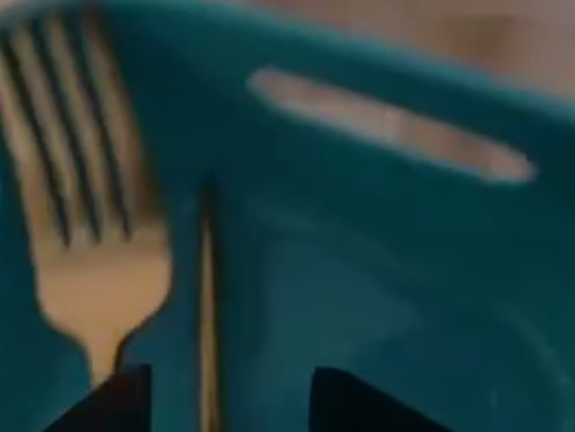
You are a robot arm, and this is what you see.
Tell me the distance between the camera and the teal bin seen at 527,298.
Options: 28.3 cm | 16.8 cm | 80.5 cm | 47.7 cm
16.8 cm
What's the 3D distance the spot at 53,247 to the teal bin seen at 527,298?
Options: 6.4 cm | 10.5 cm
10.5 cm
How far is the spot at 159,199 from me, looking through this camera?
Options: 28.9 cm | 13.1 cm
13.1 cm
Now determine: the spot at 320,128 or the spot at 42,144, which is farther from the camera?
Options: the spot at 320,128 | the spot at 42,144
the spot at 320,128
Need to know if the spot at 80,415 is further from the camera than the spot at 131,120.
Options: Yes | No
No
